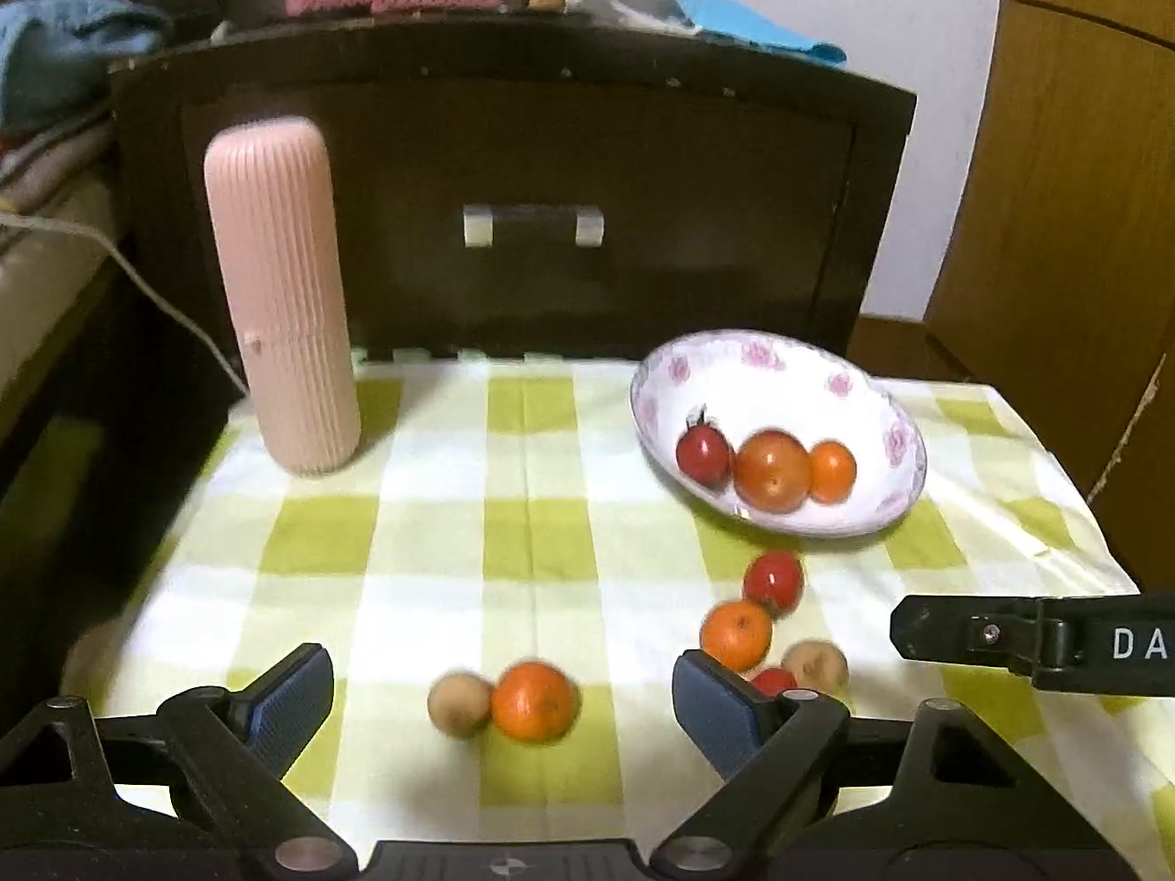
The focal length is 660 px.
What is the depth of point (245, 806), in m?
0.068
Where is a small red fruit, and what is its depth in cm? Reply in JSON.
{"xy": [775, 573], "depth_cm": 29.0}
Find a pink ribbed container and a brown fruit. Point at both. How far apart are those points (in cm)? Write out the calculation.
Pink ribbed container: at (266, 172), depth ≈ 24.7 cm
Brown fruit: at (457, 701), depth ≈ 24.7 cm
Difference across the image ≈ 23.7 cm
Depth difference = 24.7 − 24.7 = 0.0 cm
Straight-line distance = √(difference across the image² + depth difference²) = √(23.7² + 0.0²) = 23.7 cm
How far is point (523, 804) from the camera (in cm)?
23.5
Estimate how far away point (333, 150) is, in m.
0.363
